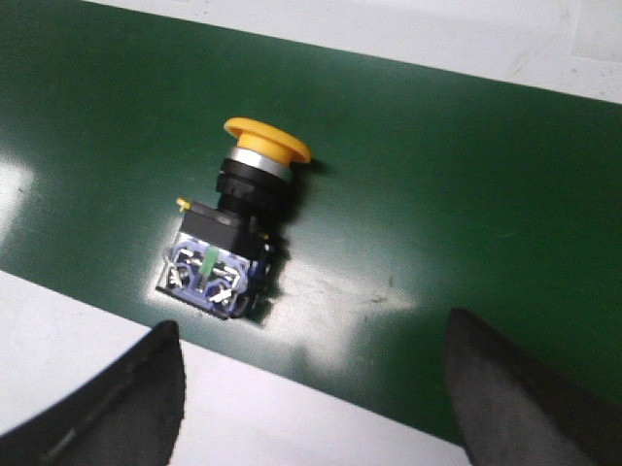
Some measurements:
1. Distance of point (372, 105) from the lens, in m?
0.222 m
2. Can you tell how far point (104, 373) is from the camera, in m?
0.089 m
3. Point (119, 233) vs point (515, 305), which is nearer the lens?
point (515, 305)
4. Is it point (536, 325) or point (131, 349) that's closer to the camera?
point (131, 349)
